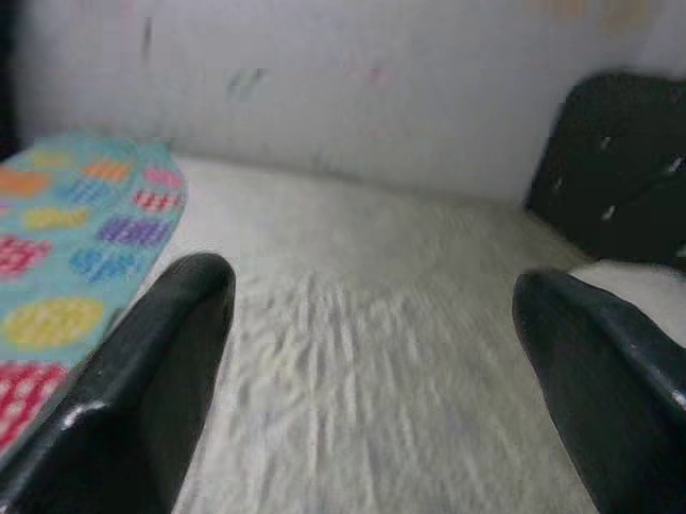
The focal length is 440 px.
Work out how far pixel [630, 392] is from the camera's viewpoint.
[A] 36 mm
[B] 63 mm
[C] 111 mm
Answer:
[B] 63 mm
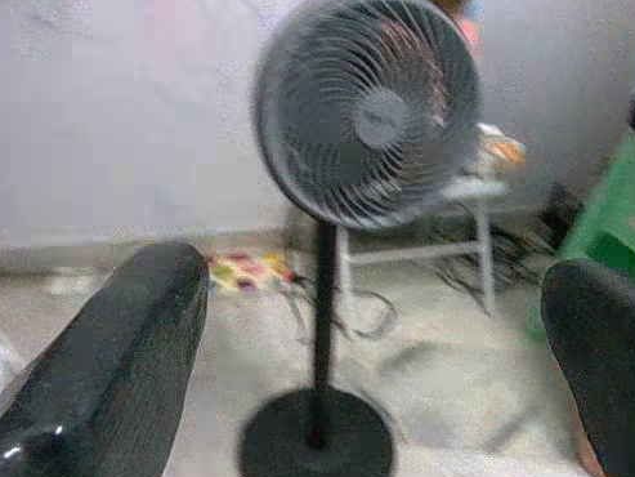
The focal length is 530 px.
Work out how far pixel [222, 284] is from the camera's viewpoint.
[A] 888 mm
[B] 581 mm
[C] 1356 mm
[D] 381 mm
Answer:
[C] 1356 mm
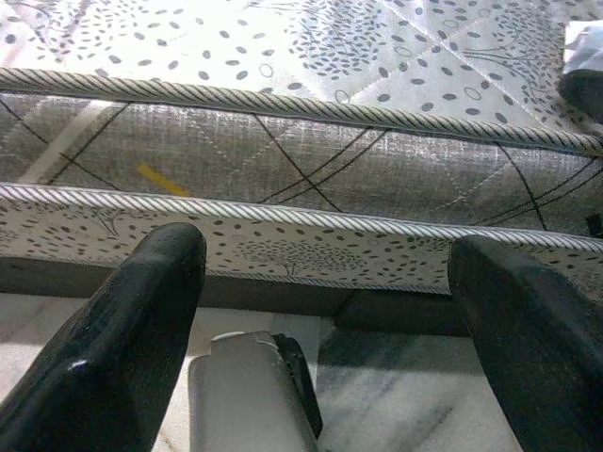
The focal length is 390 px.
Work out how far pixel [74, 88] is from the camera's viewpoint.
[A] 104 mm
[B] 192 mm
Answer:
[B] 192 mm
